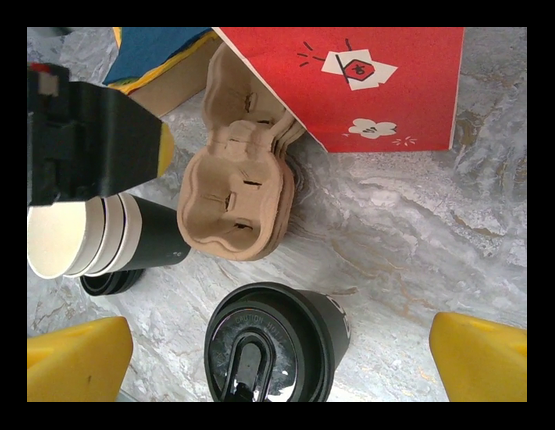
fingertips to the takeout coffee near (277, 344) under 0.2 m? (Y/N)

Y

